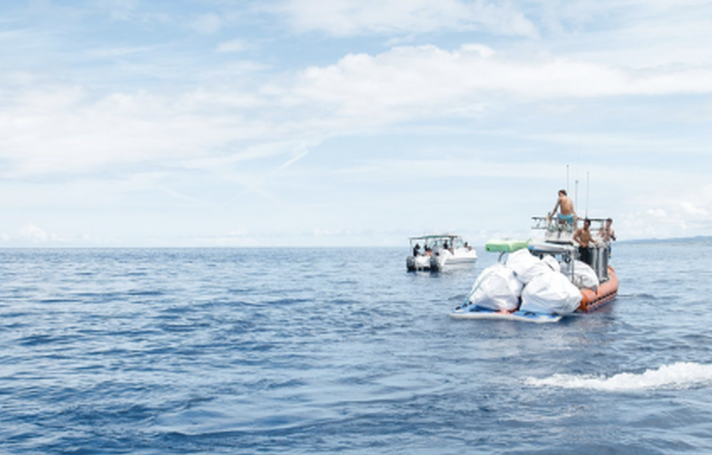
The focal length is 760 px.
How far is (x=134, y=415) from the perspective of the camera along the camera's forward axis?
12.3m

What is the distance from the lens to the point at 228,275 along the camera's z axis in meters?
68.0

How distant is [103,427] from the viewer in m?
11.6

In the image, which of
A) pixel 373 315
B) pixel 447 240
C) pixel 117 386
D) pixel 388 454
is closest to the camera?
pixel 388 454

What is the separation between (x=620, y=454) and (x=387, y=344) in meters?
11.2

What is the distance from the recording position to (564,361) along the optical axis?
16304 millimetres

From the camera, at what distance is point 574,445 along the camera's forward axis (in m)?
9.67

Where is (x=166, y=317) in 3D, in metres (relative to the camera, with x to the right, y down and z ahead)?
(-6.88, 3.43, 28.85)

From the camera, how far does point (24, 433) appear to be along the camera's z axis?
11309 millimetres

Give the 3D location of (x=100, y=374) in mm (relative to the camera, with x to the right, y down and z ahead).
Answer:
(-5176, 3090, 16152)

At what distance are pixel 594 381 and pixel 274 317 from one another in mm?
15985

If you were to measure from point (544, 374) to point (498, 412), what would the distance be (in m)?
3.36

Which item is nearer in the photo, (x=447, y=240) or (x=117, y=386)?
(x=117, y=386)

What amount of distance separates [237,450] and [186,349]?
1022 cm

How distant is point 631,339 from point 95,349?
13938mm

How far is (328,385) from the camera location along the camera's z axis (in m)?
14.6

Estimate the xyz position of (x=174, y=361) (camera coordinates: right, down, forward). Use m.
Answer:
(-4.09, 3.14, 17.91)

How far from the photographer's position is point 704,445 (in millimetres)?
9407

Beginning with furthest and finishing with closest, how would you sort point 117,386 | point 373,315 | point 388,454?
1. point 373,315
2. point 117,386
3. point 388,454

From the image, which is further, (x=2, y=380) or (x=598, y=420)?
(x=2, y=380)

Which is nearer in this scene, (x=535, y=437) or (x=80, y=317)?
(x=535, y=437)

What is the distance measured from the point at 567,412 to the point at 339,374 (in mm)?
5525

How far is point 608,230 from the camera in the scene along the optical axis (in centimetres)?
3166
